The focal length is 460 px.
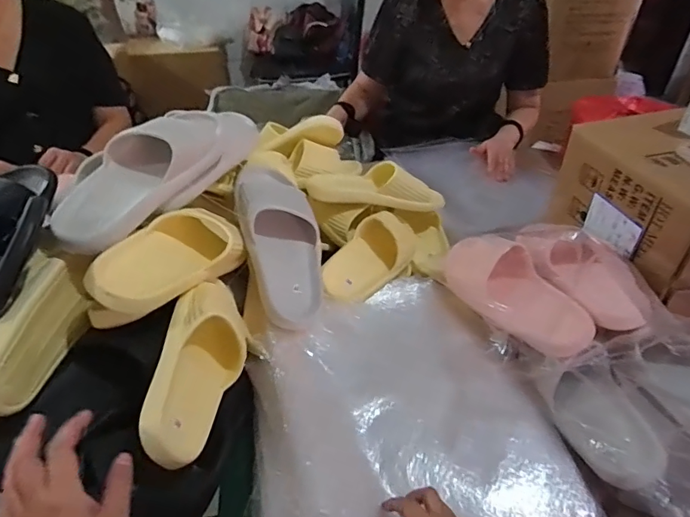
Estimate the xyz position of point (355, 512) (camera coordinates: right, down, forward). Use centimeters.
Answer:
(1.1, 26.3, 46.3)

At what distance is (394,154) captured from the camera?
1122mm

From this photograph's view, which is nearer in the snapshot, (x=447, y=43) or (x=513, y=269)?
(x=513, y=269)

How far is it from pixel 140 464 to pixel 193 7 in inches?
81.11

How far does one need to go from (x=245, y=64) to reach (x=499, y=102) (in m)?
1.46

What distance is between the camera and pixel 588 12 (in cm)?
159.4

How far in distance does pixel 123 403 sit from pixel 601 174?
706 millimetres

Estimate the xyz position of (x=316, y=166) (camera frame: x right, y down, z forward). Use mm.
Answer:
(-49, -165, 857)

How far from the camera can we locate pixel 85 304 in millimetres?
582

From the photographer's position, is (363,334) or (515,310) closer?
(515,310)

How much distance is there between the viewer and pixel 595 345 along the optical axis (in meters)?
0.53

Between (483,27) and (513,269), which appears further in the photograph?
(483,27)

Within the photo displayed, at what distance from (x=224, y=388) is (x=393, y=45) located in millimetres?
924

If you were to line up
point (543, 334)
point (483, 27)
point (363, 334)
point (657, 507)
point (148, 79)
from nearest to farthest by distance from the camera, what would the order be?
point (657, 507) < point (543, 334) < point (363, 334) < point (483, 27) < point (148, 79)

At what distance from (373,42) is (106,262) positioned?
900mm

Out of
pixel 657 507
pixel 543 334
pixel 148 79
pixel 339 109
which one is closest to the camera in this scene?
pixel 657 507

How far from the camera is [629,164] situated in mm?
628

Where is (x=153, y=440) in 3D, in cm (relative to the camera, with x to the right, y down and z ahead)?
(-18.1, 17.5, 44.7)

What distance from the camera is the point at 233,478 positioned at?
54.5 centimetres

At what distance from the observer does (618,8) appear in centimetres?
157.0

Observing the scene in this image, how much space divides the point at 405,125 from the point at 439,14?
0.28m

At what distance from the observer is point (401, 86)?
1.19 meters

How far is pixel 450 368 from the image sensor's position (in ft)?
1.98
